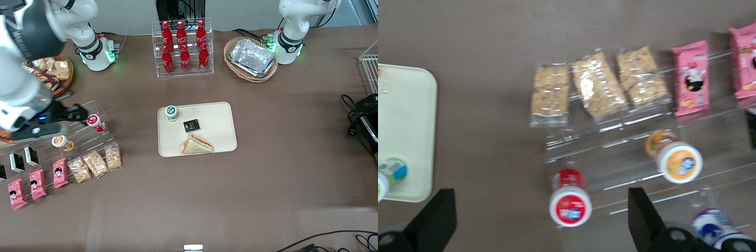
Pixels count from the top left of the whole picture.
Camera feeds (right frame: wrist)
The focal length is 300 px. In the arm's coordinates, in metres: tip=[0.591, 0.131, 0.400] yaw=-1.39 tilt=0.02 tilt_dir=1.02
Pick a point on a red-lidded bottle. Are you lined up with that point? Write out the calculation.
Red-lidded bottle: pixel (570, 201)
Spot straight below the gripper: (561, 96)
Gap right in the image ≈ 0.011 m
Gap up in the image ≈ -0.128 m
Image right, in the arm's axes = (cos(yaw), sin(yaw)) = (cos(-1.39), sin(-1.39)) = (0.180, -0.984)
Image up, in the arm's axes = (-sin(yaw), cos(yaw)) = (0.984, 0.180)
Move = gap right × image right + gap up × image up = 0.011 × (0.180, -0.984) + (-0.128) × (0.984, 0.180) = (-0.124, -0.034) m
Target = tip + move = (0.591, 0.131) + (-0.124, -0.034) = (0.467, 0.097) m
Length of the move = √((-0.124)² + (-0.034)²) = 0.129 m
Lined up (within 0.02 m)? 0.129 ≥ 0.02, so no
